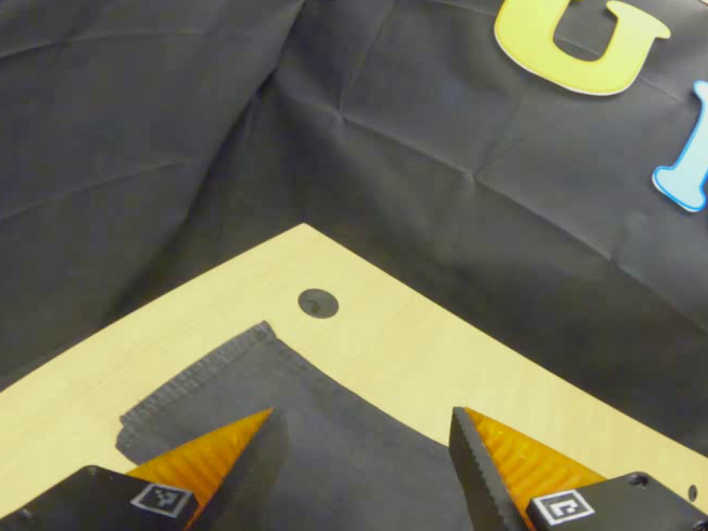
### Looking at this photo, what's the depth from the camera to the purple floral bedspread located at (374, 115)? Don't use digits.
No purple floral bedspread in this image

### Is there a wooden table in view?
Yes

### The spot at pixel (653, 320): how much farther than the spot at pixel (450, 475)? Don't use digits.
One hundred fifty-seven millimetres

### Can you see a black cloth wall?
Yes

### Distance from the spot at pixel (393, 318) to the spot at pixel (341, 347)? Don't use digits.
One hundred fourteen millimetres

